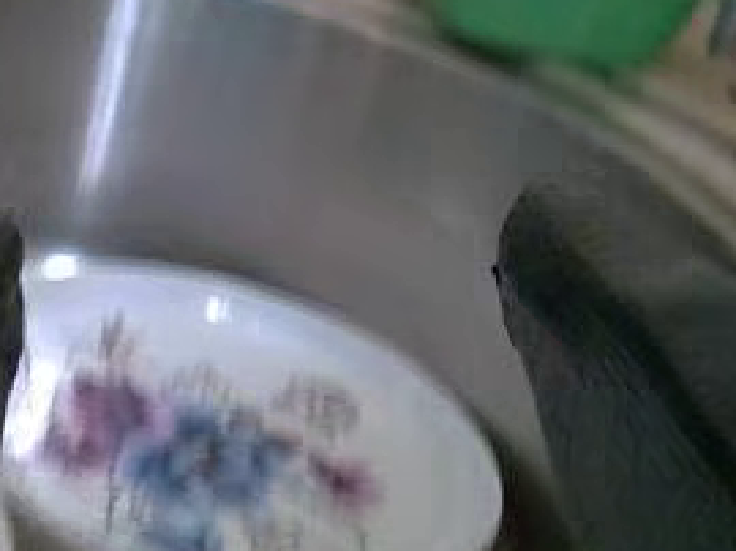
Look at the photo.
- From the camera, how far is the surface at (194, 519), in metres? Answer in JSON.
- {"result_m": 0.40}
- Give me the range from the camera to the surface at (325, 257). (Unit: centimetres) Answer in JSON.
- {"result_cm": 50}
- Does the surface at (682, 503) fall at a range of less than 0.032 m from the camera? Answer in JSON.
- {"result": false}
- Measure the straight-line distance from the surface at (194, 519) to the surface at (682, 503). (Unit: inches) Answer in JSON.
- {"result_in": 14}
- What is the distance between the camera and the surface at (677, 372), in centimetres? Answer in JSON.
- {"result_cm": 7}
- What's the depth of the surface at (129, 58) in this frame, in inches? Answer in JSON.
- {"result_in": 19}
